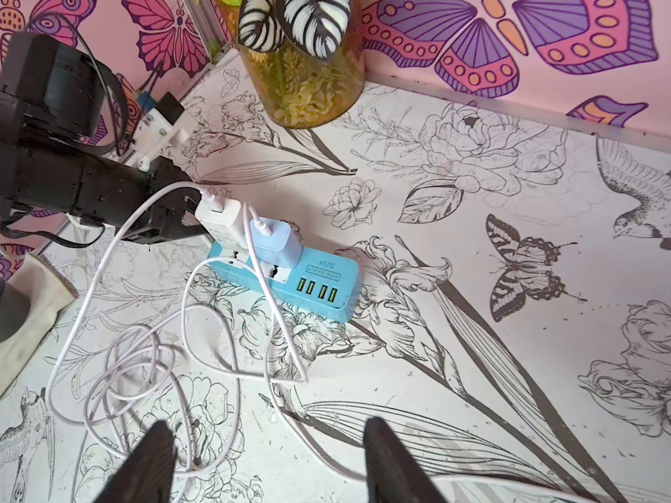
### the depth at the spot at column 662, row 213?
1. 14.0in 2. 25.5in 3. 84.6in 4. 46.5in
1.

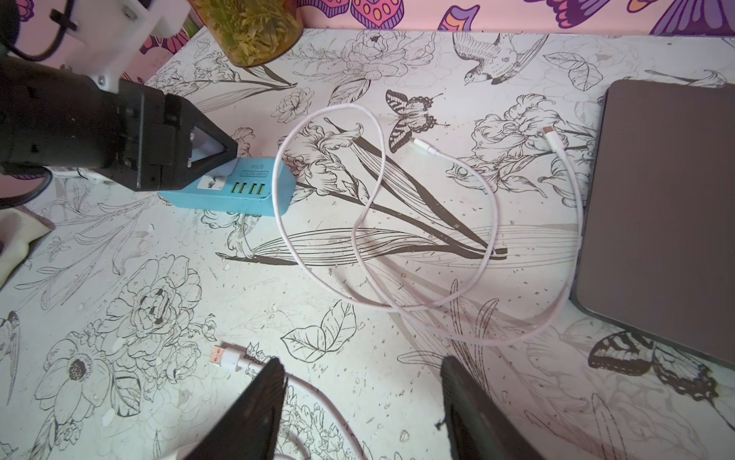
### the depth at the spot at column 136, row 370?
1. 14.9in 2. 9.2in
2.

